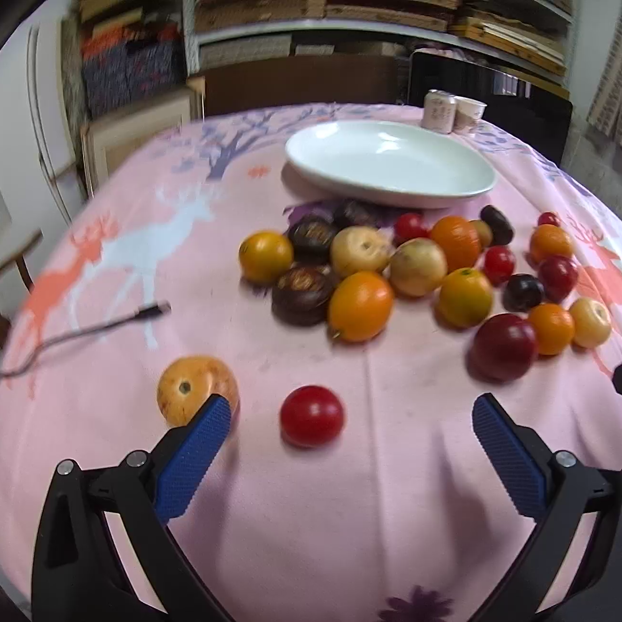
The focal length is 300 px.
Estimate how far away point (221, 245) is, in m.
0.23
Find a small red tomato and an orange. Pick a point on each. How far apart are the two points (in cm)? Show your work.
Small red tomato: pixel (311, 411), depth: about 12.4 cm
Orange: pixel (361, 301), depth: about 16.1 cm
Offset across the image: about 5.5 cm
Depth offset = 16.1 - 12.4 = 3.7 cm
Total distance = sqrt(offset across the image^2 + depth offset^2) = sqrt(5.5^2 + 3.7^2) = 6.6 cm
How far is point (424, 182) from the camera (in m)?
0.31
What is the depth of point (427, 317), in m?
0.19
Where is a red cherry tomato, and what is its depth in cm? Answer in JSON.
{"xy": [409, 227], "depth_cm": 22.5}
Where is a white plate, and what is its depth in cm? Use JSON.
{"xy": [385, 162], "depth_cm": 34.2}
